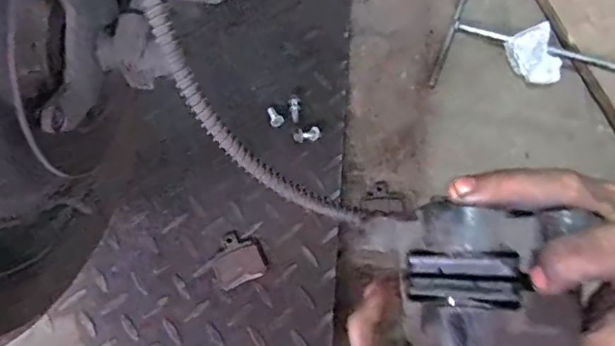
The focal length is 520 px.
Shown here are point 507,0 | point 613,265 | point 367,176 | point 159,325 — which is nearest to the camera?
point 613,265

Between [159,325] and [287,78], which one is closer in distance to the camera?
[159,325]

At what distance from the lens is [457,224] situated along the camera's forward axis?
0.734ft

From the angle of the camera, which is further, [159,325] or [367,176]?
[367,176]

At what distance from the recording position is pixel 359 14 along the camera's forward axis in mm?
687

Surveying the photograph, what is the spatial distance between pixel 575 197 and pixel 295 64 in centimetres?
47.7

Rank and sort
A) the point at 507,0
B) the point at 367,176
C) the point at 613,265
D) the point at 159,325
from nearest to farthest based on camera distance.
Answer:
the point at 613,265 < the point at 159,325 < the point at 367,176 < the point at 507,0

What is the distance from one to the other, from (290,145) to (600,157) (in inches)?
14.42

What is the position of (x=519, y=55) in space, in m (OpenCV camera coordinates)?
(0.263, -0.146, 0.643)

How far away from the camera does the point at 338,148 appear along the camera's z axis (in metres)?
0.610

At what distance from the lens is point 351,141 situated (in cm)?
61.6

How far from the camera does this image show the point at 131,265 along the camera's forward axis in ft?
1.753

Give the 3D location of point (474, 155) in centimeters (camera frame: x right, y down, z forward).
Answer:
(20.0, -2.1, 62.0)

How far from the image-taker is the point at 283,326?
508 mm

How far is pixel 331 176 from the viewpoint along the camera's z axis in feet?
1.948

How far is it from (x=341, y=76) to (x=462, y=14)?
192 mm

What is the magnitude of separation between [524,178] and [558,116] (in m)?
0.480

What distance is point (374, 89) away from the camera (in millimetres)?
647

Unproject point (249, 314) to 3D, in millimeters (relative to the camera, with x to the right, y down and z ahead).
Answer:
(-58, 141, 515)

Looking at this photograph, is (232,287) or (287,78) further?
(287,78)

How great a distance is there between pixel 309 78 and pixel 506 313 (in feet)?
1.529

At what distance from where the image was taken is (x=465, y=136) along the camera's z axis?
0.630 meters

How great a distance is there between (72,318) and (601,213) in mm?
475
